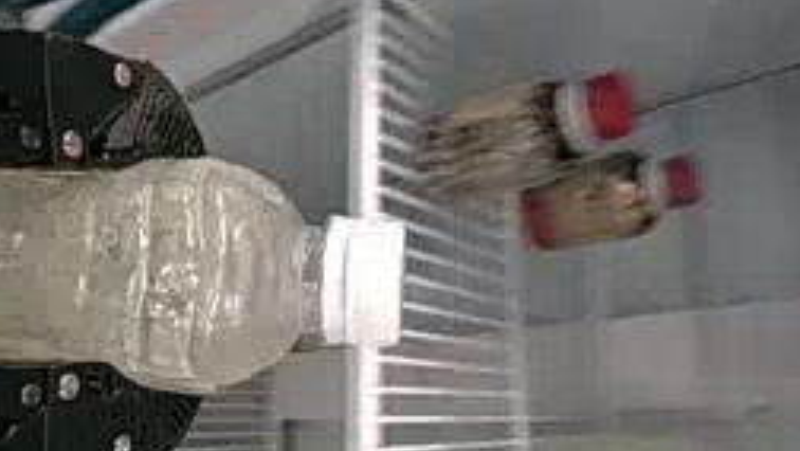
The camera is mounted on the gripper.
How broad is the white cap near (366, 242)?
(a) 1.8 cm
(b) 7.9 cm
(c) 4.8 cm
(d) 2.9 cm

(a)

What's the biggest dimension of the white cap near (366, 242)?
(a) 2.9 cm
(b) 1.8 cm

(a)

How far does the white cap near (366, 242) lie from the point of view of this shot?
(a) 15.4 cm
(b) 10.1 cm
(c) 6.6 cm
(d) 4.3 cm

(a)

